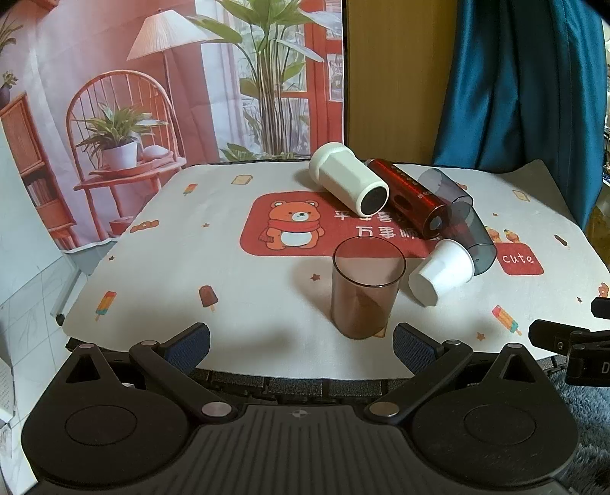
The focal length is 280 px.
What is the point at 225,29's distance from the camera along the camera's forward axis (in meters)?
0.55

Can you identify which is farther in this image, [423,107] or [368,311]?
[423,107]

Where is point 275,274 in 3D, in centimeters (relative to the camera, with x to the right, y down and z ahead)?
(-3.2, 2.3, 37.3)

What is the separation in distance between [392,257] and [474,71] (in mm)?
512

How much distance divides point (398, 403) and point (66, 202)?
3.920 ft

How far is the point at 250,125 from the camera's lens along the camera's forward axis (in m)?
0.76

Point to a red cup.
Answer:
(412,201)

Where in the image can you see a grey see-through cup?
[473, 237]

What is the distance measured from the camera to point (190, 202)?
52.9 centimetres

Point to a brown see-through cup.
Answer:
(363, 287)

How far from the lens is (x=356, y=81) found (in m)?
0.67

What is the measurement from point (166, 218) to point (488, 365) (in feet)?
1.74

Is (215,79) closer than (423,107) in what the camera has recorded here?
No

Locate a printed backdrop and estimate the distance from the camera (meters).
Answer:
[152,95], 0.641 meters

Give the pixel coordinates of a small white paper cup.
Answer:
(442, 272)

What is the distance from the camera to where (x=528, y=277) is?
0.34m

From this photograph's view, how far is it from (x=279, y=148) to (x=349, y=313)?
2.211ft

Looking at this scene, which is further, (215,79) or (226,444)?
(215,79)

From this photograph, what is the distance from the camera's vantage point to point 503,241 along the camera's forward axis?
0.40 m

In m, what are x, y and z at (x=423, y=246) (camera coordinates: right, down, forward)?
(0.184, -0.016, 0.401)

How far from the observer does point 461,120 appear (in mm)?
519

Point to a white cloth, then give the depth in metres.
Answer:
[190, 259], 0.402 metres

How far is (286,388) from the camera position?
0.26 meters
